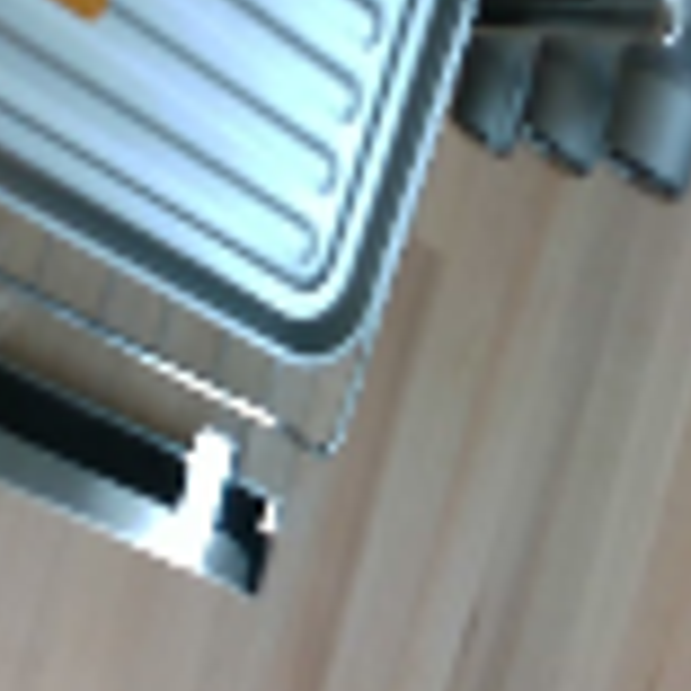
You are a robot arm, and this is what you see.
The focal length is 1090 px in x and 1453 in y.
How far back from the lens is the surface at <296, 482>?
0.523 metres.
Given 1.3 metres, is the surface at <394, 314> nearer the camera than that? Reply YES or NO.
YES.
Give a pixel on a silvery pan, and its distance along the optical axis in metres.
<270, 101>, 0.406 metres
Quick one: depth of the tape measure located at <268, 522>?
This image doesn't seem to have a tape measure in it.
